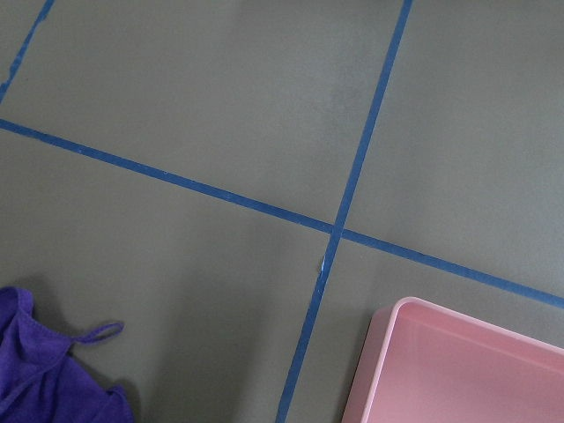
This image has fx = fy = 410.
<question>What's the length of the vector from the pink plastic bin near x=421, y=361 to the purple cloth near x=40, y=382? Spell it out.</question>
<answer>three hundred fifty-nine millimetres</answer>
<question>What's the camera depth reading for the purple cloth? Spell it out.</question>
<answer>three hundred seventy-five millimetres</answer>
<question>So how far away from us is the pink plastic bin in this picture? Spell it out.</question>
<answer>three hundred ninety-four millimetres</answer>
